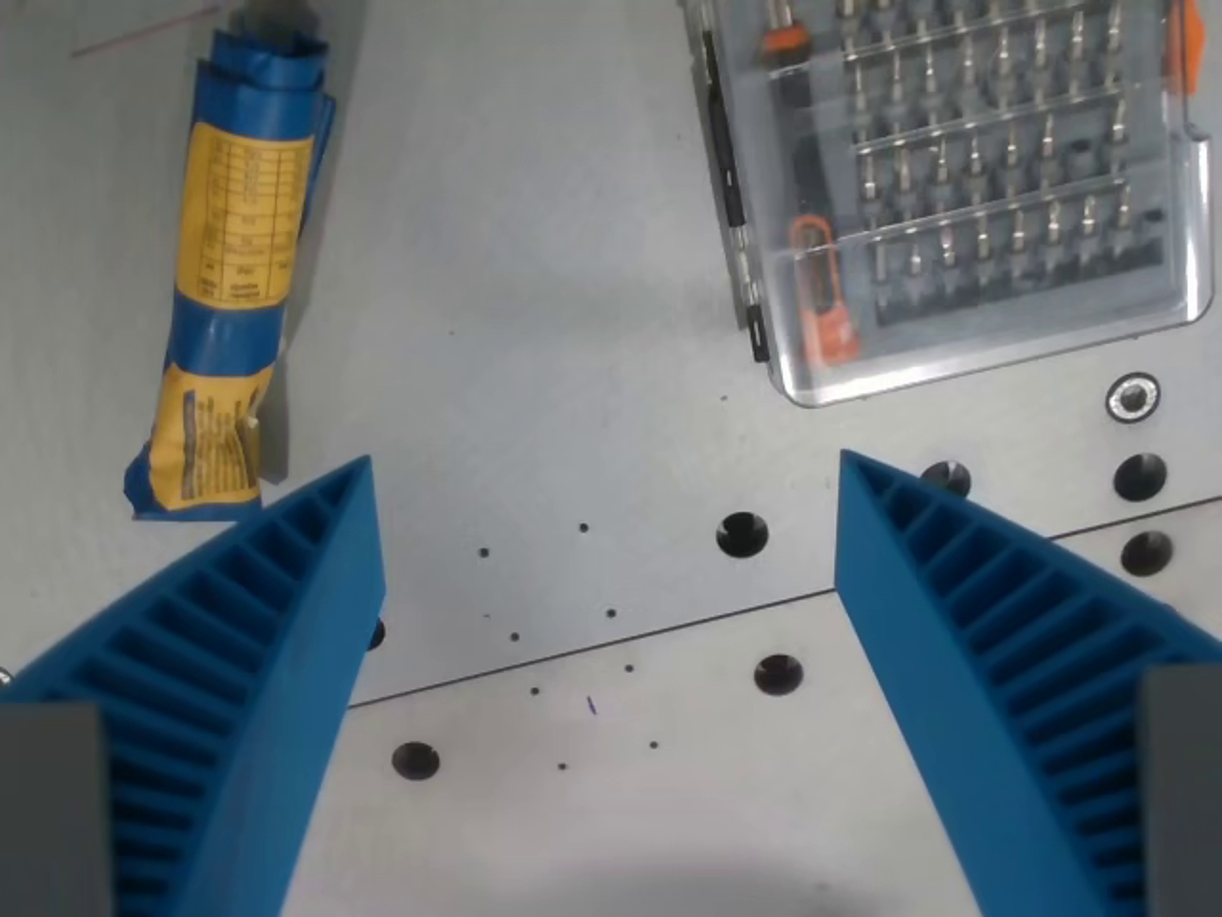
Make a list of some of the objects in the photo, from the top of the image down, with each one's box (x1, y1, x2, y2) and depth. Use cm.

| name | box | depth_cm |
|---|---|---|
| clear screwdriver bit case | [691, 0, 1212, 407] | 33.8 |
| blue yellow rolled packet | [124, 31, 334, 520] | 30.7 |

